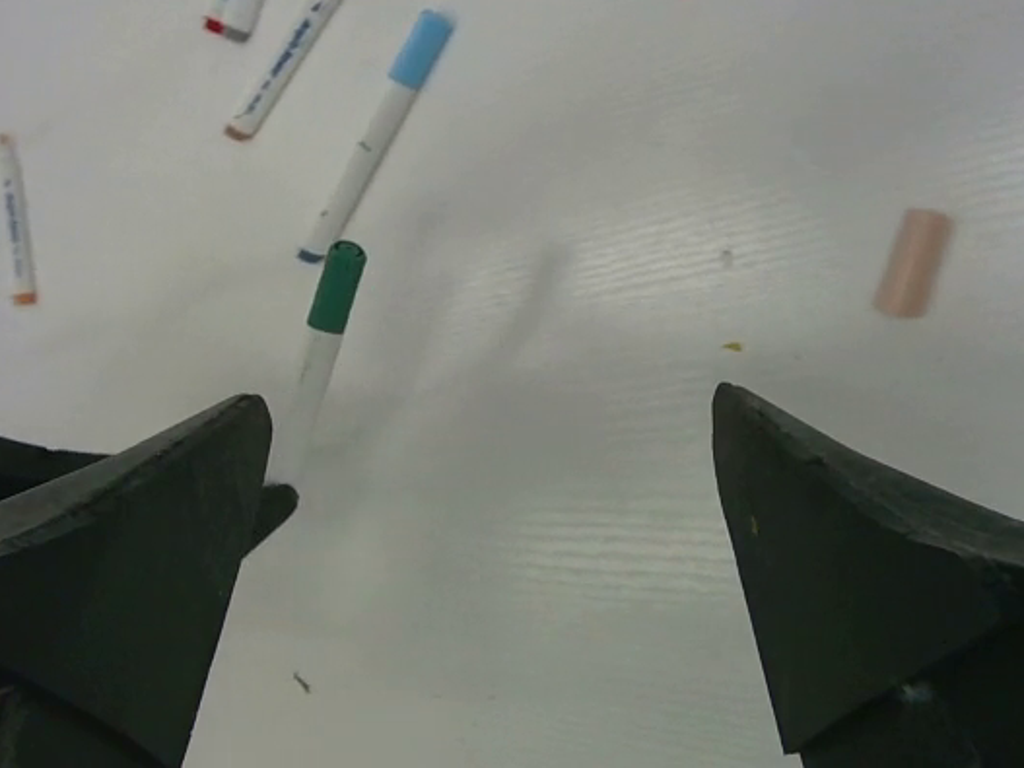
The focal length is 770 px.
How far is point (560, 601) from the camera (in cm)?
29.0
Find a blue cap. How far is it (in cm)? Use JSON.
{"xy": [430, 30], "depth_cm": 30.3}
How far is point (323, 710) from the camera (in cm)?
36.5
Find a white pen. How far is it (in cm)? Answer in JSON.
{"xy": [409, 72], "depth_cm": 31.0}
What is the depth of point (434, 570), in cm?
32.3
